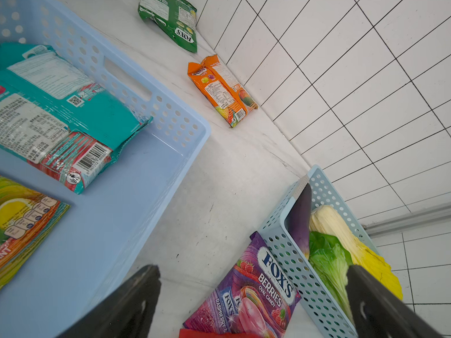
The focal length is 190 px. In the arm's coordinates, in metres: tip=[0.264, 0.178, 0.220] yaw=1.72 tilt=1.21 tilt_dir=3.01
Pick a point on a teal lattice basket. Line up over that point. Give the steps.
Teal lattice basket: pixel (286, 262)
Spot straight below the gripper: (149, 303)
Gap right in the image ≈ 0.194 m
Gap up in the image ≈ 0.063 m
Image right, in the arm's axes = (cos(yaw), sin(yaw)) = (cos(1.72), sin(1.72)) = (-0.149, 0.989)
Image up, in the arm's axes = (-sin(yaw), cos(yaw)) = (-0.989, -0.149)
Move = gap right * image right + gap up * image up = 0.194 * (-0.149, 0.989) + 0.063 * (-0.989, -0.149) = (-0.091, 0.182) m
New position = tip + move = (0.264, 0.178) + (-0.091, 0.182) = (0.173, 0.360) m
Distance to move = sqrt((-0.091)^2 + 0.182^2) = 0.203 m
Lined up before moving (within 0.02 m)? 0.203 >= 0.02, so no
